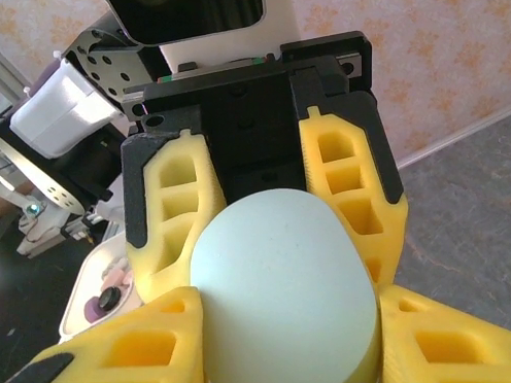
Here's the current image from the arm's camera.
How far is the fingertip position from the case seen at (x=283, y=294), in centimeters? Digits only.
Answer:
1
